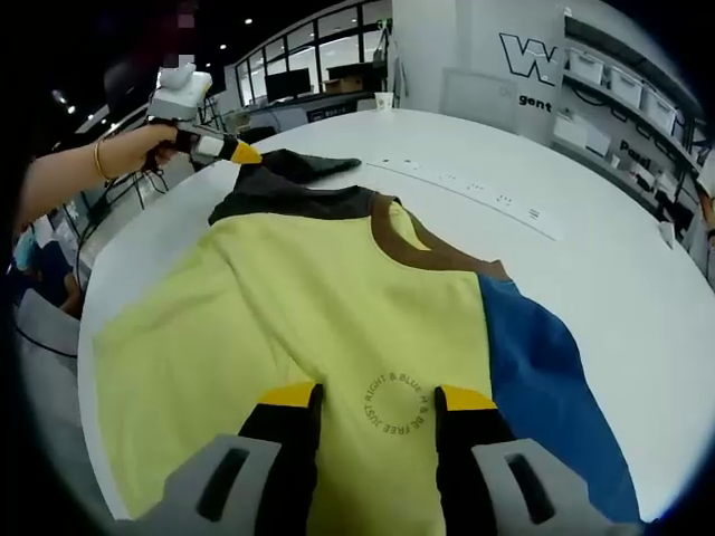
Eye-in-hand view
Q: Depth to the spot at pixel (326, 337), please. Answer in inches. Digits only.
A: 5.5
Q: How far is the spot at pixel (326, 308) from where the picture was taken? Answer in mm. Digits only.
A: 154
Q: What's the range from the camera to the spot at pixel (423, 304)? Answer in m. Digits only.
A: 0.149
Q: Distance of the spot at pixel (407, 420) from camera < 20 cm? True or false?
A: True.
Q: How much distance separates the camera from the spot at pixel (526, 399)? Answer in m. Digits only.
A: 0.104
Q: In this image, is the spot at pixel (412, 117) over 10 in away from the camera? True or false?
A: True.
